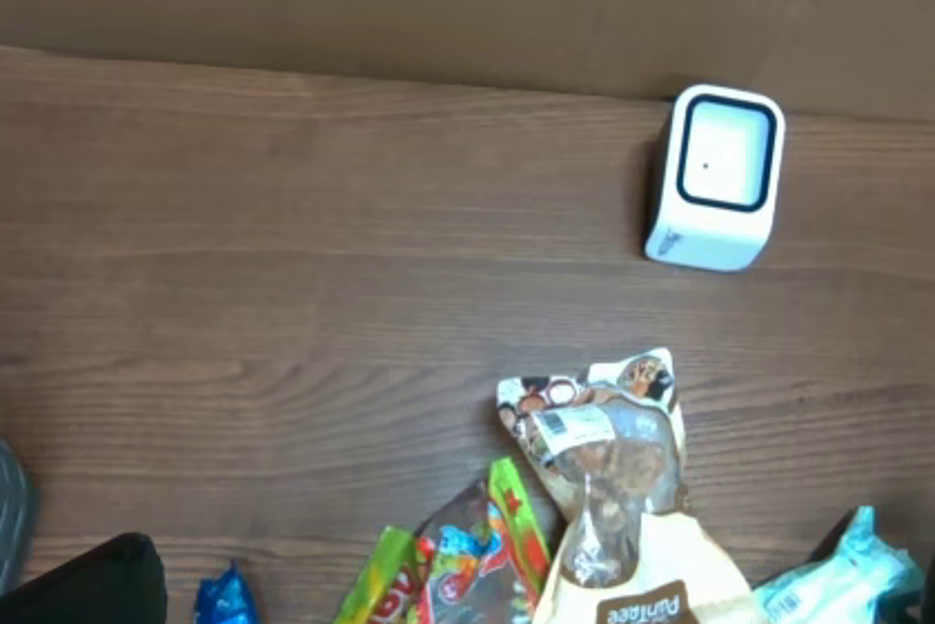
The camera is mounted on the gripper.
- How long is the white barcode scanner at [722, 141] at its longest point, in inches? Number only.
= 5.5
- Ignore everything else; how wide is the white barcode scanner at [722, 141], in inches? Number only.
= 3.7
- In this picture, how far from the camera is the white barcode scanner at [722, 141], in inches? Number only.
= 21.7
